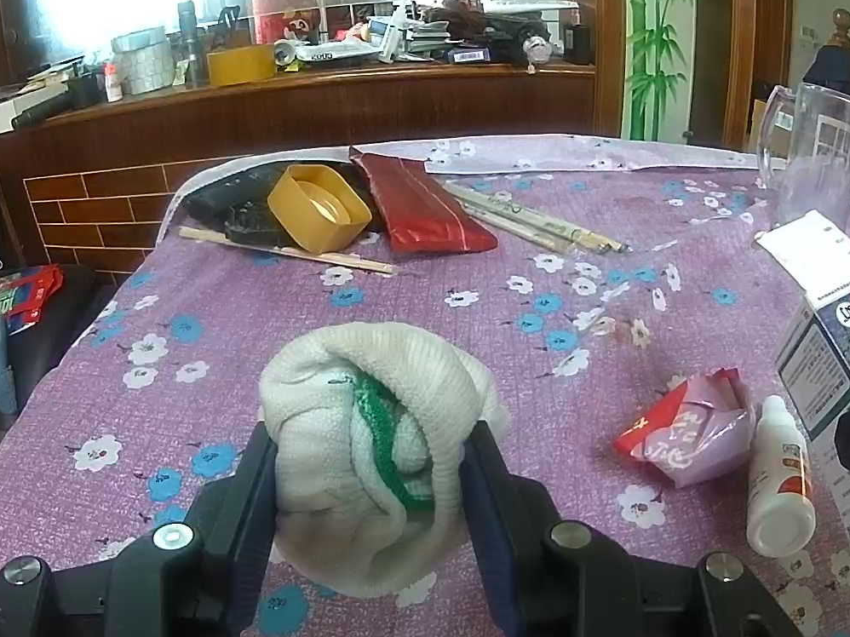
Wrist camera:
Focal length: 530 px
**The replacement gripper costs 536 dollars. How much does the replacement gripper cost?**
The replacement gripper costs 536 dollars.

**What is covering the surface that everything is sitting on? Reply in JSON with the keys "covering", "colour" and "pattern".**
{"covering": "cloth", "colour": "purple", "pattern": "white and blue flowers"}

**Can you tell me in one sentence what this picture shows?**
A dark two-fingered gripper is at a bundled piece of white knit fabric with a green edge, above a flowery cloth scattered with household items.

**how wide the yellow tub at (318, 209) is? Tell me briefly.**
About 72 millimeters, judging by the image.

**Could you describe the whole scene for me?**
A dark gripper reaches in from the bottom of the view, with a rolled-up white fabric bundle between its fingers. Around it on a floral cloth are a crumpled wrapper, a small white bottle, a box, a clear mug, a red packet, a yellow container and some sticks. Behind them is a cluttered wooden ledge, with a green bamboo design off to the right.

